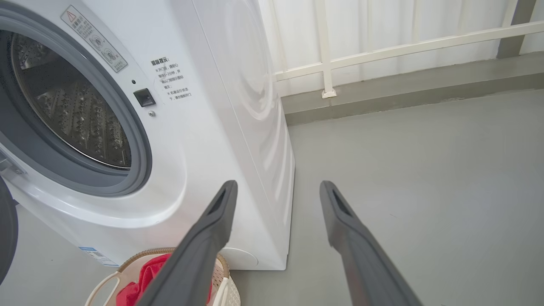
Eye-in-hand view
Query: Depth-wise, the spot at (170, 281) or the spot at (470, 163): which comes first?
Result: spot at (170, 281)
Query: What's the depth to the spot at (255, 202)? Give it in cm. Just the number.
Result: 35.0
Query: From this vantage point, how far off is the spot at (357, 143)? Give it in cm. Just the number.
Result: 81.1
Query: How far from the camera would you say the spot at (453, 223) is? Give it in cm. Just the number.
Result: 48.1
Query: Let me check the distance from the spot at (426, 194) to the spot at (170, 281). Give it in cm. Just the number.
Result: 68.6
